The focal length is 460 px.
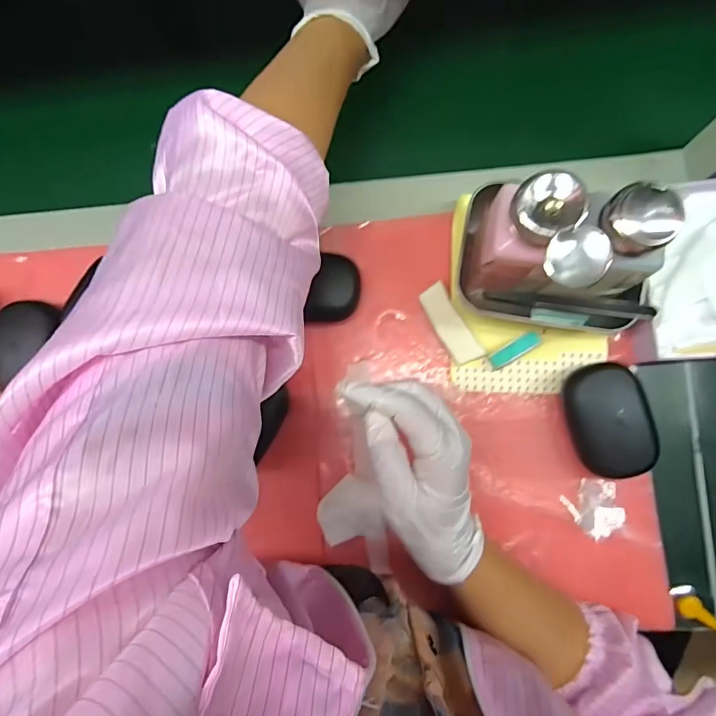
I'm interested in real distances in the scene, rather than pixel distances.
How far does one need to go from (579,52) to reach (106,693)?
66.0 cm

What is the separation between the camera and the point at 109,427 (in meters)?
0.177

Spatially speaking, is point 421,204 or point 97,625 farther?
point 421,204

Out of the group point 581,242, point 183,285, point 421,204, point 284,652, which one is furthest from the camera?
point 421,204

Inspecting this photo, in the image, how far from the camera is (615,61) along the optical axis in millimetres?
499

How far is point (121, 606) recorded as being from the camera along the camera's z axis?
0.141 m

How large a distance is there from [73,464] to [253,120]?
191 mm

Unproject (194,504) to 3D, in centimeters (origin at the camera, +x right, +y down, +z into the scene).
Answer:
(-6.0, 5.3, 16.7)

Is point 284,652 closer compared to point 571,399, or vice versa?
point 284,652

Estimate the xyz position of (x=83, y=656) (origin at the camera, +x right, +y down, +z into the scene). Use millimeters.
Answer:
(-77, 83, 128)

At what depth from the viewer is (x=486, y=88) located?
1.789ft

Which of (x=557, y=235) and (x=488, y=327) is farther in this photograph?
(x=488, y=327)

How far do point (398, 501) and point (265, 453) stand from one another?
0.144 metres

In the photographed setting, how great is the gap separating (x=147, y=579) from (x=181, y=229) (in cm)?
15.4

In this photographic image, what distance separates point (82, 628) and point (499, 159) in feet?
1.990

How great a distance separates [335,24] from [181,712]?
385 millimetres

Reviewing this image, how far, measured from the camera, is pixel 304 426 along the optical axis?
38.7 centimetres

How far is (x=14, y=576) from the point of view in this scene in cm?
14.1

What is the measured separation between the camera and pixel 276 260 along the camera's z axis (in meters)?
0.239

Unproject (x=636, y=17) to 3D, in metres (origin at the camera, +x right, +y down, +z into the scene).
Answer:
(0.294, -0.360, 0.483)

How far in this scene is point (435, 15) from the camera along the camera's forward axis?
0.522 m

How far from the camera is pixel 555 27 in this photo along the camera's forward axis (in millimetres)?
513

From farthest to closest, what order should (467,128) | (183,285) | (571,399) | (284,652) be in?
(467,128) > (571,399) > (183,285) > (284,652)
